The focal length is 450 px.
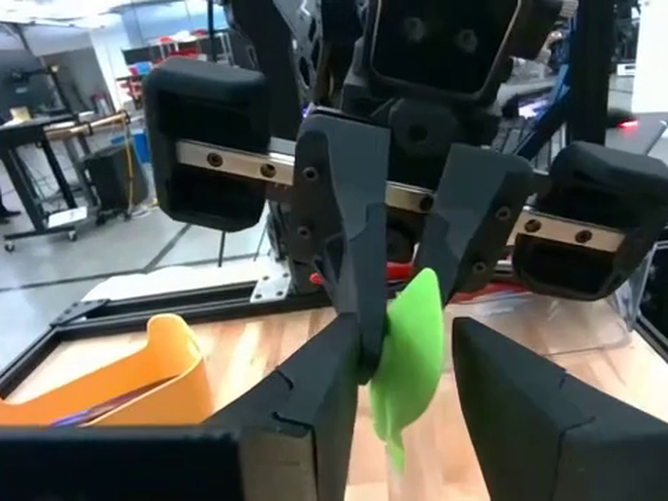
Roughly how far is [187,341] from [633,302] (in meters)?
0.465

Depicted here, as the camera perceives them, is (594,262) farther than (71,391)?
No

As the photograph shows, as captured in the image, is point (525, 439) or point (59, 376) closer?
point (525, 439)

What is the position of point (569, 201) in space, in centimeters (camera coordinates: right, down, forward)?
(8.7, -1.8, 16.0)

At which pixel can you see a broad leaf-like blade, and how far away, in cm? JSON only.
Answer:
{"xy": [409, 347], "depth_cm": 10.1}

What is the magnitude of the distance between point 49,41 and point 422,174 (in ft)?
16.451

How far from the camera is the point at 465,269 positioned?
157mm

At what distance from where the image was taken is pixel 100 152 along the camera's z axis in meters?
4.090

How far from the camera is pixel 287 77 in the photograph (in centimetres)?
48.8

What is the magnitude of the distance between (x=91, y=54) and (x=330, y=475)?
16.944 ft

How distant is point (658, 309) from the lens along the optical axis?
580 mm

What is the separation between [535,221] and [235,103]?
0.377 ft

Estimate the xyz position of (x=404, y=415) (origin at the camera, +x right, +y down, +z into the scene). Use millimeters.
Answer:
(16, 38, 103)

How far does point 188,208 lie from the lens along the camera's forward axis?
0.603 feet

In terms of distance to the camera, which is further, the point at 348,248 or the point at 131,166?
the point at 131,166

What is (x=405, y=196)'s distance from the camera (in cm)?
16.3

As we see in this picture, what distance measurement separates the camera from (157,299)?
696mm

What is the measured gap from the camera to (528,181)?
13.9 centimetres
